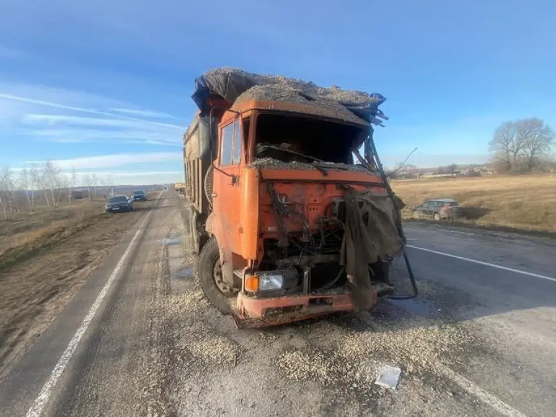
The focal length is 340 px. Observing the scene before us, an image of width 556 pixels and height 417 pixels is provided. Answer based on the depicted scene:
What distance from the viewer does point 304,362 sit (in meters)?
3.45

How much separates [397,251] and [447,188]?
42487 mm

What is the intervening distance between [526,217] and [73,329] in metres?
21.3

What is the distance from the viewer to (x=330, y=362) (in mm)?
3445

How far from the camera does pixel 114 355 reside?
3785 mm

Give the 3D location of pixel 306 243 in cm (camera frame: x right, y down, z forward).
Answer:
(32, 39, 377)

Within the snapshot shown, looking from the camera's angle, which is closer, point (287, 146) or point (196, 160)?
point (287, 146)

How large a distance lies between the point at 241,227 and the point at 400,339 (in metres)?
2.24

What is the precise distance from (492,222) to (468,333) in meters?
16.5

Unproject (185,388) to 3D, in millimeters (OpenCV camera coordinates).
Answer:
(-847, 1646, 3089)

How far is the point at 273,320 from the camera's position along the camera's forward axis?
3719 millimetres

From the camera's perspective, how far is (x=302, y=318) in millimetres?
3760

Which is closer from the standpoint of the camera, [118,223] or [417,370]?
[417,370]

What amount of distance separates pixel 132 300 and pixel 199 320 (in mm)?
1714

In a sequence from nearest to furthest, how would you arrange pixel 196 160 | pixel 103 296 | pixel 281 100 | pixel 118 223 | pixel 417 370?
1. pixel 417 370
2. pixel 281 100
3. pixel 103 296
4. pixel 196 160
5. pixel 118 223

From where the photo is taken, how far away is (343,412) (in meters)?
2.67

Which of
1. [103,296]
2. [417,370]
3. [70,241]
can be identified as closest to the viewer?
[417,370]

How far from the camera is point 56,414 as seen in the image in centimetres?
281

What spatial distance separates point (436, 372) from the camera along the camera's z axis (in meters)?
3.19

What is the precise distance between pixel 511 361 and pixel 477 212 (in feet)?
69.0

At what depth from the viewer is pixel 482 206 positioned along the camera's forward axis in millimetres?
23213

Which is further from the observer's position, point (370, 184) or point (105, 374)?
point (370, 184)

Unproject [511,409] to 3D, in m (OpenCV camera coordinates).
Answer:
(1.82, 1.57, 2.63)
